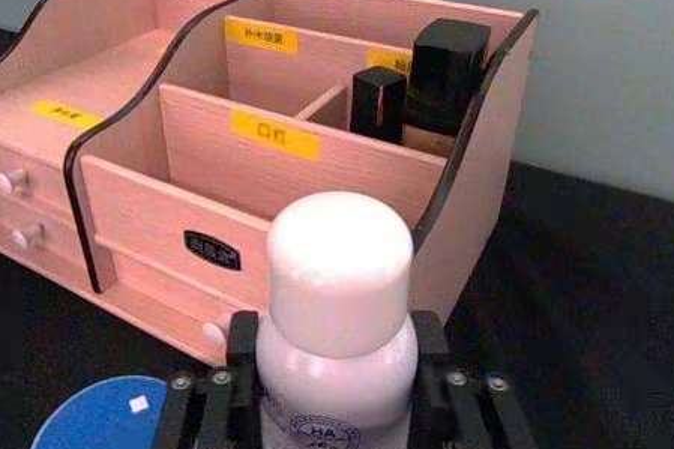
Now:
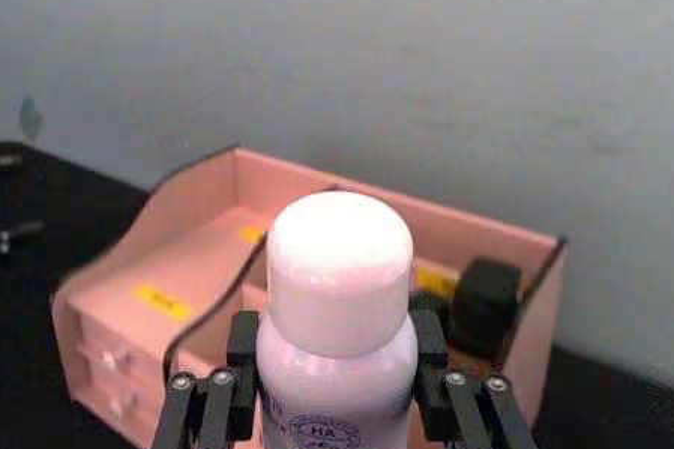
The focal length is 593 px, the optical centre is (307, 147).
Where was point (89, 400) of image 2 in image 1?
out of view
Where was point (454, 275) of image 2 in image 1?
[409, 51]
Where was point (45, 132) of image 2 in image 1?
out of view
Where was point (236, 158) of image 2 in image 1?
out of view
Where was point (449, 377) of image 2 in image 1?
on the gripper
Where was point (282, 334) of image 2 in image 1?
on the gripper
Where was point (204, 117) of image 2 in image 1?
out of view
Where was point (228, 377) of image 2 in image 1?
on the gripper
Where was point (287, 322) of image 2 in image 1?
on the gripper
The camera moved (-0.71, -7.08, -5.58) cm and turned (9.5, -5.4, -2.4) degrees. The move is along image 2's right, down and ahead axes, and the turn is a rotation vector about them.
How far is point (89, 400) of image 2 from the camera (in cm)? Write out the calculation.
Match in image 1: out of view, so can't triangulate
Depth ≈ 41.7 cm
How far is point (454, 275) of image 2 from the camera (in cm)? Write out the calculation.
Match in image 1: (409, 51)
Lens distortion: small
Corrected for the turn = (409, 51) rotated by (-9.5, 5.4, 2.4) degrees = (468, 155)
Disparity in y = 155 - 275 = -120 px
Pixels from centre = 155 - 147 = 8 px
Depth = (focal length · move down - pixels from centre · move ahead) / disparity = (593 · (-7.08) - 8 · (-5.58)) / (-120) = (-4198.44 - (-44.64)) / (-120) = -4153.8 / (-120) = 34.6 cm
